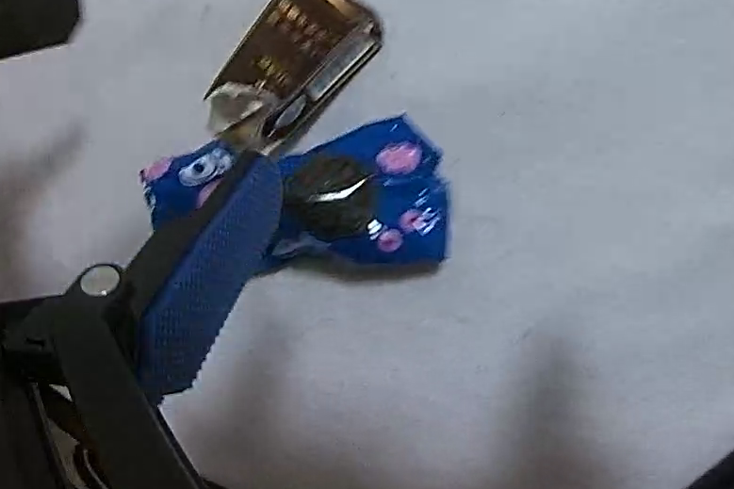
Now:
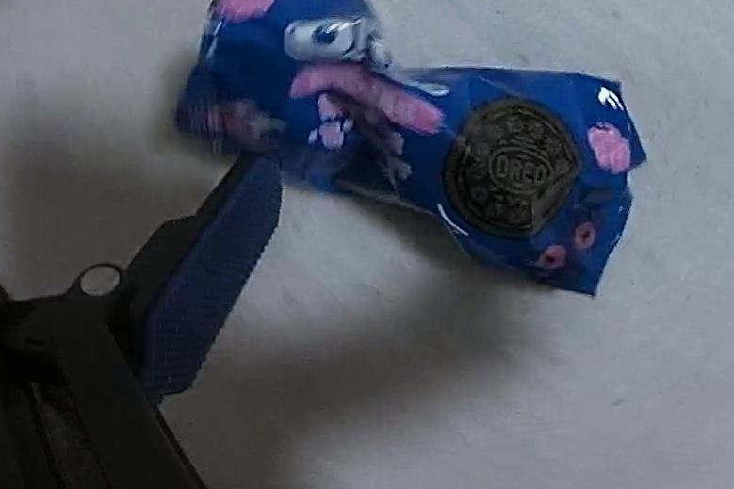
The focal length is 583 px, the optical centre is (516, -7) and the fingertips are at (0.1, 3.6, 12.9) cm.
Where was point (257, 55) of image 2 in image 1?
[173, 194]
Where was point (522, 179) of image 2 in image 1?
[332, 197]
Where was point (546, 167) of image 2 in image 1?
[346, 184]
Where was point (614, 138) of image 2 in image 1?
[403, 150]
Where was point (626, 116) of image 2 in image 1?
[411, 133]
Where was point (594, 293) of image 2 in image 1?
[445, 257]
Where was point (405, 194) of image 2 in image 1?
[284, 237]
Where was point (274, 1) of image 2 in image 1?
[171, 163]
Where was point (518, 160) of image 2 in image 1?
[328, 187]
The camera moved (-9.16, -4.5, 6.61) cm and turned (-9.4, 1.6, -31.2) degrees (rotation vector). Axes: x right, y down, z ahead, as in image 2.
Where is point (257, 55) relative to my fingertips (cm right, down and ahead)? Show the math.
In image 1: (173, 194)
Lens distortion: large, but it mostly cancels out here
Corrected for the turn = (173, 194) rotated by (9.4, -1.6, 31.2) degrees = (127, -109)
Disparity in y = -109 - 55 = -164 px
Pixels from centre = -109 - (-7) = -102 px
Depth = (focal length * move down - pixels from centre * move ahead) / disparity = (583 * (-4.5) - (-102) * 6.61) / (-164) = (-2623.5 - (-674.22)) / (-164) = -1949.28 / (-164) = 11.9 cm
Right of the camera: about -5.7 cm
Down from the camera: about 1.4 cm
Offset = (right, down, depth) - fingertips = (-5.7, 1.4, 11.9) - (0.1, 3.6, 12.9) = (-5.8, -2.2, -1.0) cm
Between the fingers? no
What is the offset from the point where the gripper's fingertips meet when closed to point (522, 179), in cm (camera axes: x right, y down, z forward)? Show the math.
In image 1: (332, 197)
Lens distortion: too large to triangulate
Depth by eye: about 12.9 cm
Right of the camera: about 0.1 cm
Down from the camera: about 4.3 cm
Offset = (right, down, depth) - fingertips = (0.1, 4.3, 12.9) - (0.1, 3.6, 12.9) = (0.0, 0.7, 0.0) cm
Between the fingers? yes
